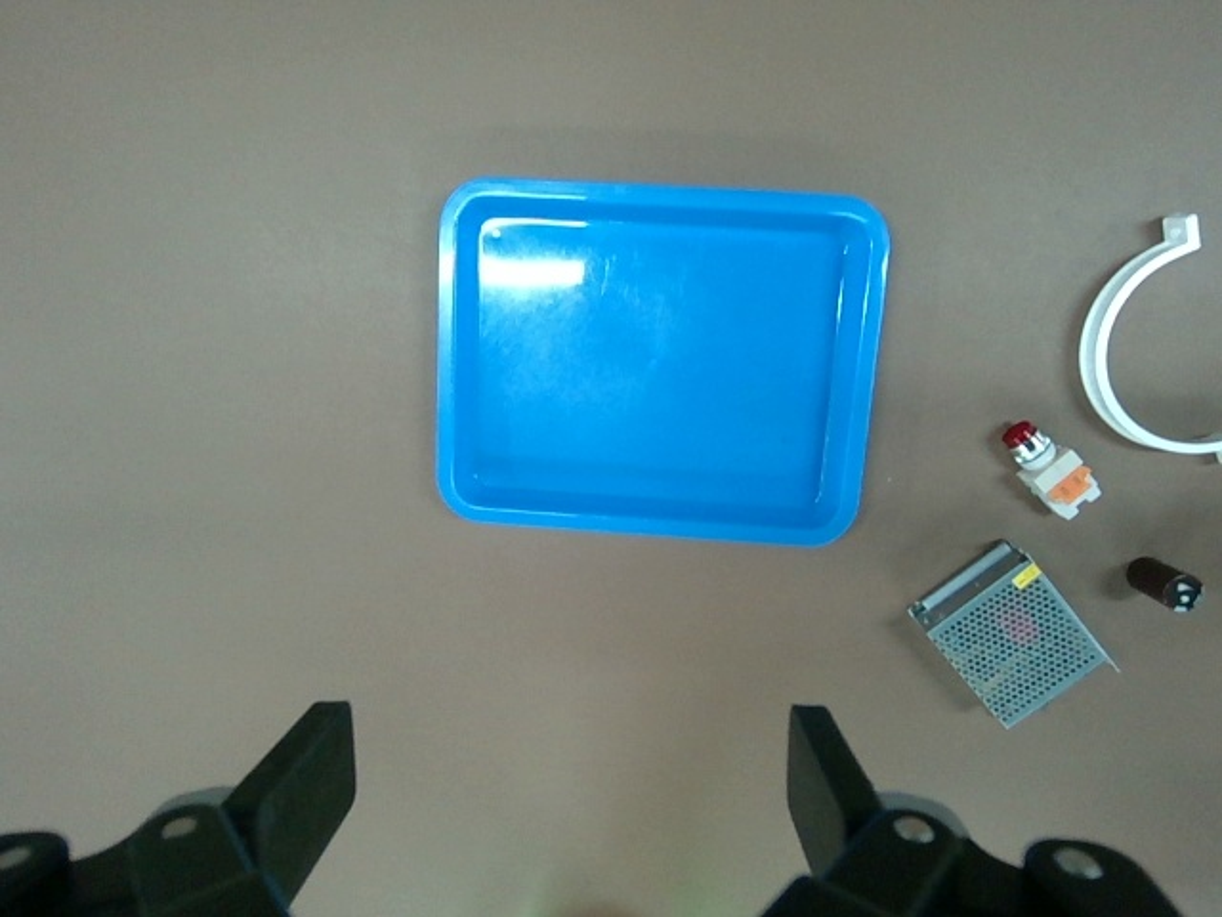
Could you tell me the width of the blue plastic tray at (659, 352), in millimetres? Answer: roughly 334 mm
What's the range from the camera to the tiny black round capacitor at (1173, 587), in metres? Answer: roughly 0.550 m
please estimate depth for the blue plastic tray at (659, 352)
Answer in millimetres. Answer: roughly 589 mm
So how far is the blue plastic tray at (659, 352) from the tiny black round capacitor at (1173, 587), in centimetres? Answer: roughly 42.6 cm
